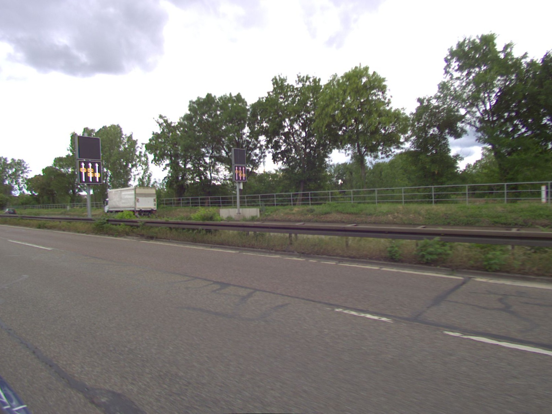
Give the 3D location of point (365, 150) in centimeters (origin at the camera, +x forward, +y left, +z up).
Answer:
(3440, -888, 545)

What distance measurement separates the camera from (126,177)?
215 feet

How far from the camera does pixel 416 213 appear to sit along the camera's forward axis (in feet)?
74.3

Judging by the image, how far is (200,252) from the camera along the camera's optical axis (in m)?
11.9

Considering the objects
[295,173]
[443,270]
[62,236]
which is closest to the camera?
[443,270]

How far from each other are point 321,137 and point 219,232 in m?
23.1

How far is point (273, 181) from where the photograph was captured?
43.5m

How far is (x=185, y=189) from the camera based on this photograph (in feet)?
171

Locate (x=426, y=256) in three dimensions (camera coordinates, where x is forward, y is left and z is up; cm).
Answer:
(801, -345, -110)

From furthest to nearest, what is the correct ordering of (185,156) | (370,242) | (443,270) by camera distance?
1. (185,156)
2. (370,242)
3. (443,270)

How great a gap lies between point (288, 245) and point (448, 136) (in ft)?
74.3

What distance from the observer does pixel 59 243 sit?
16029 mm

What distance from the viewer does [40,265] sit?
31.1 ft

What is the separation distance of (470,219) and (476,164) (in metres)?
9.16

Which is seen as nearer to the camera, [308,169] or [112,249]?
[112,249]

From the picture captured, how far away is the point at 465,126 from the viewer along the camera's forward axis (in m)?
25.7

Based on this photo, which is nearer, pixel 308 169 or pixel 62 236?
pixel 62 236

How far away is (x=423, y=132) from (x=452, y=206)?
7.35 meters

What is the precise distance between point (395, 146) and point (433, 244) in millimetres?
27407

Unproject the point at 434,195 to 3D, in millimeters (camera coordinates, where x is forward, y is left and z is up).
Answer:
(27373, -12364, 906)

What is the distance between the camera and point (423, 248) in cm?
856

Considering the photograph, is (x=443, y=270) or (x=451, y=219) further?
(x=451, y=219)

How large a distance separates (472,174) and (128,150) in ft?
183
